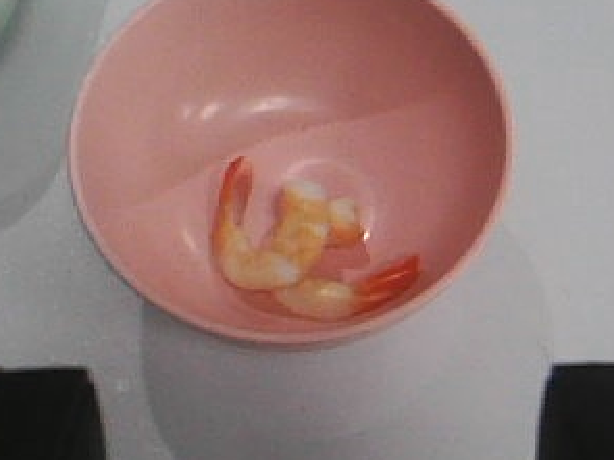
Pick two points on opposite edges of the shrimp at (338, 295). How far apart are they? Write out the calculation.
True span ≈ 4.1 cm
Edge pixels: (286, 306), (414, 280)
Span in the image = √((414 − 286)² + (306 − 280)²) = 131 px
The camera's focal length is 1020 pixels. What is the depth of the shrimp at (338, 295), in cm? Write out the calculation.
Distance = focal length × true span ÷ span in the image = 1020 × 4.1 ÷ 131 = 31.9 cm
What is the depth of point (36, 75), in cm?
39.0
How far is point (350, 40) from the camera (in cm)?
35.0
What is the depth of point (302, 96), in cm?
36.2
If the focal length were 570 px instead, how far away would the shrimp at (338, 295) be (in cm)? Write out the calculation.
Distance = focal length × true span ÷ span in the image = 570 × 4.1 ÷ 131 = 17.8 cm
